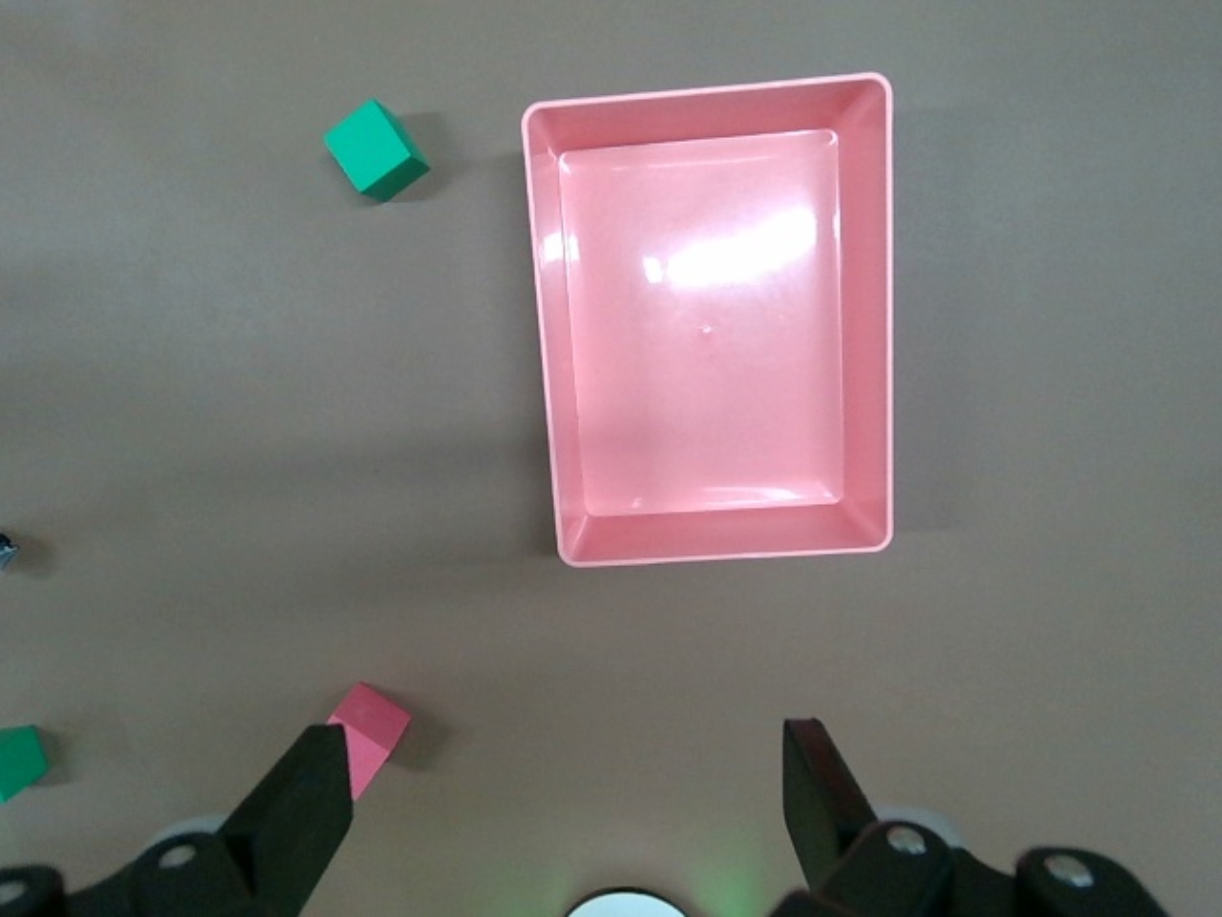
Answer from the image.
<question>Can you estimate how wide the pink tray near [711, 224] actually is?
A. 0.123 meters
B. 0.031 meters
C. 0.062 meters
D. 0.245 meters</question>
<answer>D. 0.245 meters</answer>
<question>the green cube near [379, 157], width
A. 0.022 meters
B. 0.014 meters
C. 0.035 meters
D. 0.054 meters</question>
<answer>D. 0.054 meters</answer>
